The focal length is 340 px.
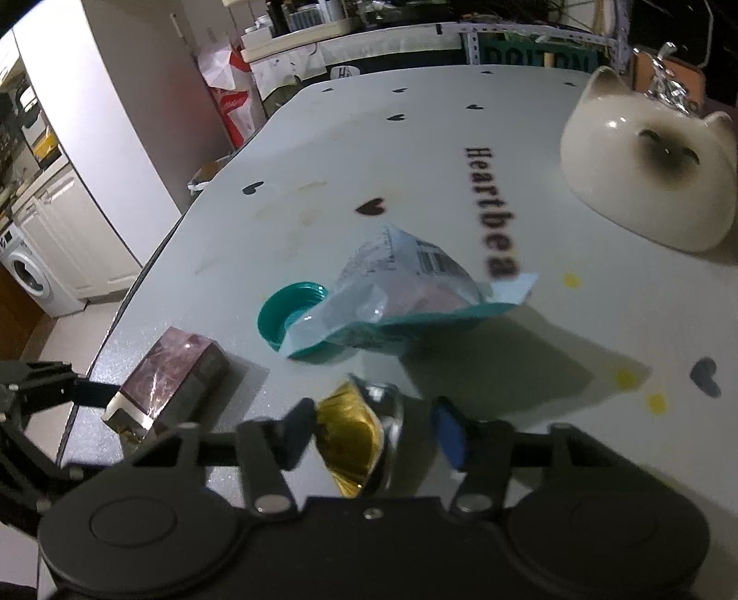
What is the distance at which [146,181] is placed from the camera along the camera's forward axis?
935mm

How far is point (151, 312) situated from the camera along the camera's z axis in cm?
26.2

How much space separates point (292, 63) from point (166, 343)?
89.8 centimetres

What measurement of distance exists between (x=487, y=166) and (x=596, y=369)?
225 millimetres

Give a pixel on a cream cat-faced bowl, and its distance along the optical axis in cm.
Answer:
(645,175), 17.4 cm

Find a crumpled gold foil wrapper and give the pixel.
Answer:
[349,429]

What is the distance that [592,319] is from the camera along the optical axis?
0.588 feet

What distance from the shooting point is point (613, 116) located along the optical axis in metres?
0.18

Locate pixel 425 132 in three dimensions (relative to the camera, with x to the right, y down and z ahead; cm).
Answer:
(5.9, -22.9, 37.1)

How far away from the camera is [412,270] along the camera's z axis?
15.0 centimetres

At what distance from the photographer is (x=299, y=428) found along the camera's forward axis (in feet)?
0.35

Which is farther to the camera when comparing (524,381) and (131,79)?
(131,79)

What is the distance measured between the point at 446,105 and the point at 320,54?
54.5 cm

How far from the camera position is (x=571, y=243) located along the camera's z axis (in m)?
0.22

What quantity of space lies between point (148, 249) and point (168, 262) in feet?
3.94

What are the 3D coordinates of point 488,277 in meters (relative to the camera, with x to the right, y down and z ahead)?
(0.072, -0.028, 0.214)

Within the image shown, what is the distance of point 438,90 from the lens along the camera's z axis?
483 mm

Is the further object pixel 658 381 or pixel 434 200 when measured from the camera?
pixel 434 200

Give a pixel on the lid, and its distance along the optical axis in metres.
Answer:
(280, 313), 0.217 metres

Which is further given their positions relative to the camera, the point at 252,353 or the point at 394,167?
the point at 394,167

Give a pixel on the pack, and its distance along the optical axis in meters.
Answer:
[170, 374], 0.183 meters

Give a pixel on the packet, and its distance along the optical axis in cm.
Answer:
(396, 285), 14.4 cm
